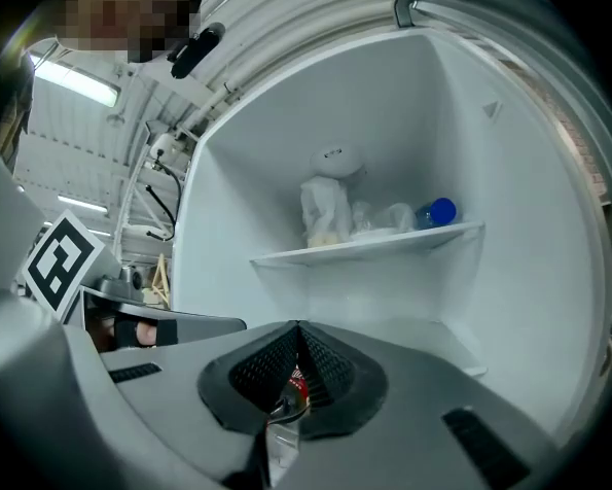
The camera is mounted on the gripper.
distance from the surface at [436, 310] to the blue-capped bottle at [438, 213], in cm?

Taking depth into account, the surface at [436, 310] and the blue-capped bottle at [438, 213] are 30.2 centimeters apart.

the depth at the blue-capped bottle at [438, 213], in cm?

The distance from the camera to the blue-capped bottle at [438, 213] is 20.6 centimeters.

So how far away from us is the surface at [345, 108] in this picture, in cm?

The range from the camera to the surface at [345, 108] is 20.2 centimeters.

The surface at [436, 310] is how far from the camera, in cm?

The distance between the lens and the surface at [436, 310] is 34.0 centimeters.

